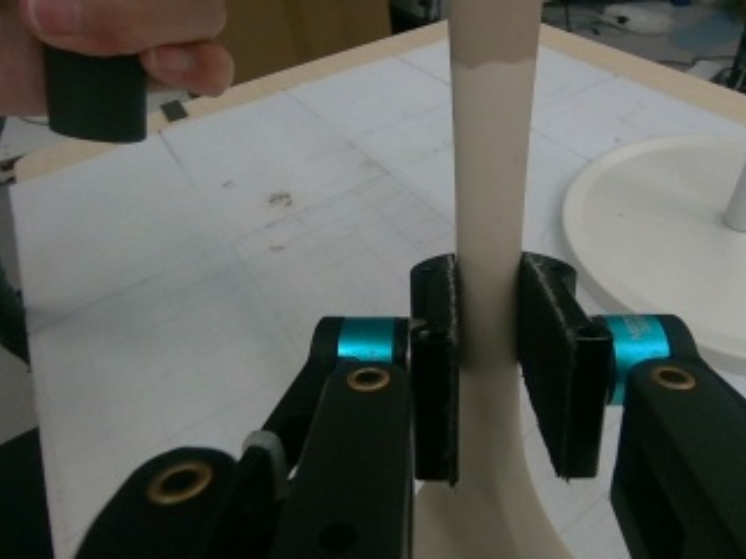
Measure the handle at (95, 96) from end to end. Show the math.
Real size ≈ 2.2 cm
Edge pixels: (95, 59), (95, 140)
Size in pixels = 140 - 59 = 81 px
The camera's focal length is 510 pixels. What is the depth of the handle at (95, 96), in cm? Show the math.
Distance = focal length * real size / size in pixels = 510 * 2.2 / 81 = 13.9 cm
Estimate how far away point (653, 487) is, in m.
0.065
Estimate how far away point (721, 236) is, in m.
0.296
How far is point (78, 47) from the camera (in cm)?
12.4
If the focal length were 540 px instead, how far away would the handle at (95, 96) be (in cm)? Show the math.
Distance = focal length * real size / size in pixels = 540 * 2.2 / 81 = 14.7 cm
